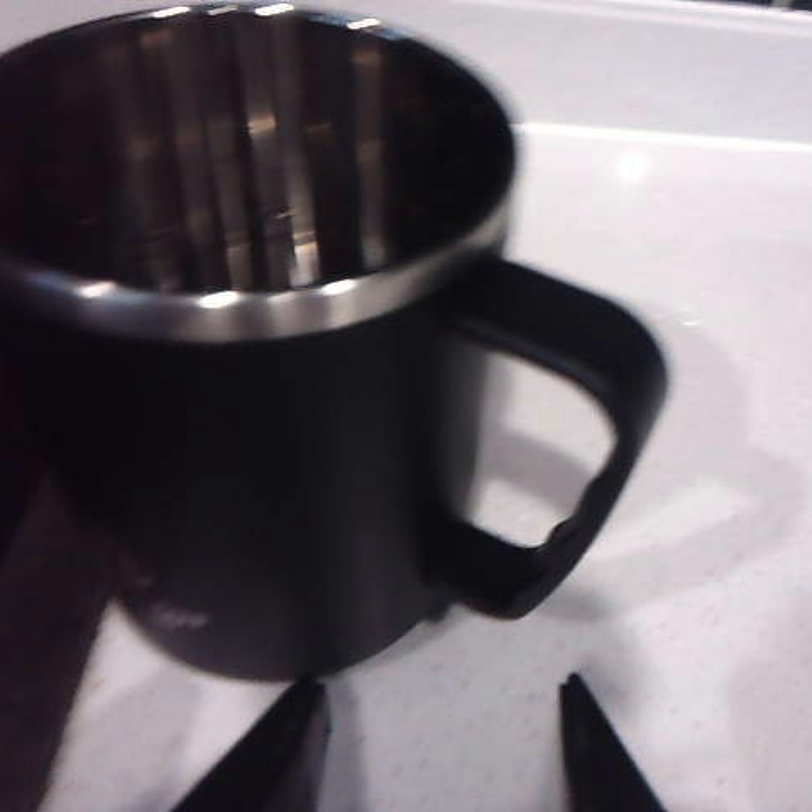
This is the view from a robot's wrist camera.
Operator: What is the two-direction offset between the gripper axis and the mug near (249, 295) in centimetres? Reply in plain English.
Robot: In the wrist camera view, aligning the jaws with the mug near (249, 295) takes a move of 2.4 centimetres left and 4.5 centimetres up.
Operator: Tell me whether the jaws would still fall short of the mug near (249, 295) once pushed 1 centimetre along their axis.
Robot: yes
